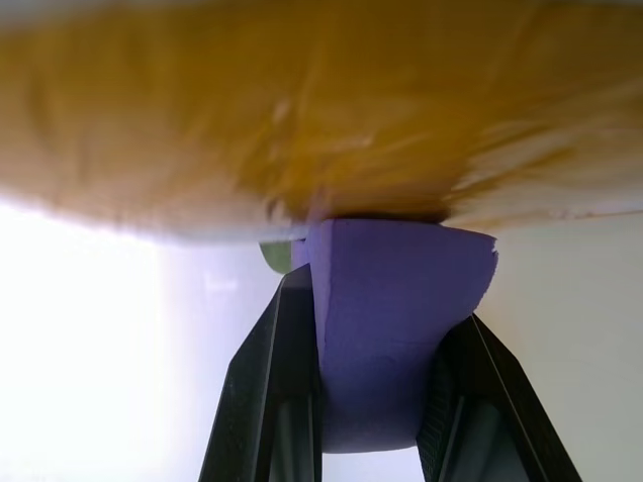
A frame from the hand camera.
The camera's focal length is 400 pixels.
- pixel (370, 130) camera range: 5 cm.
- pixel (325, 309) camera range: 6 cm.
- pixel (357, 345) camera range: 6 cm.
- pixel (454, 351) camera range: 7 cm.
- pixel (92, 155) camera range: 7 cm.
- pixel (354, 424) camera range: 7 cm.
